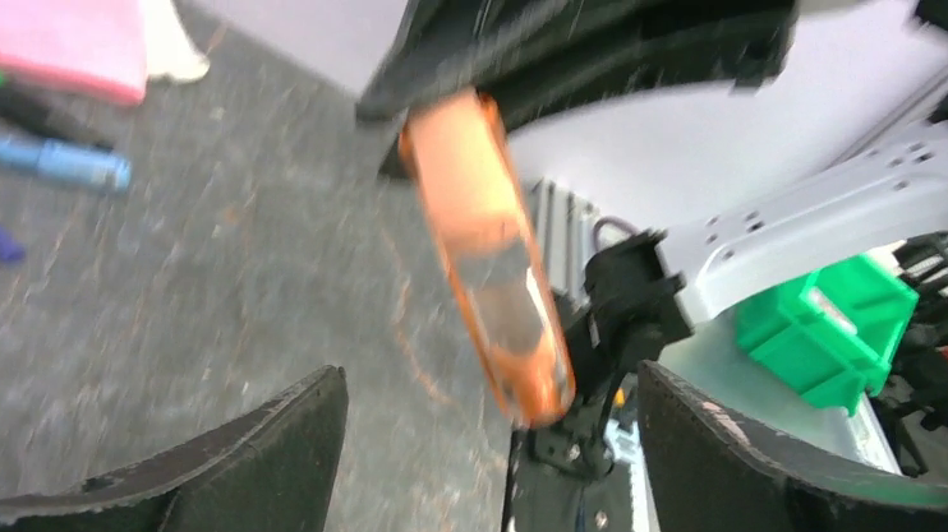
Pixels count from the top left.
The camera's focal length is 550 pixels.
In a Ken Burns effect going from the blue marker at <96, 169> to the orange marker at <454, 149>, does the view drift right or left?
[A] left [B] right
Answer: B
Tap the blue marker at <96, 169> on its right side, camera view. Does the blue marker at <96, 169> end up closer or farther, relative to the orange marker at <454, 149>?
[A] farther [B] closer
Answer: A
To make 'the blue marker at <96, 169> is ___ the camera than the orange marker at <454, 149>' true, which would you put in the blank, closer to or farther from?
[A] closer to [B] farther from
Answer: B
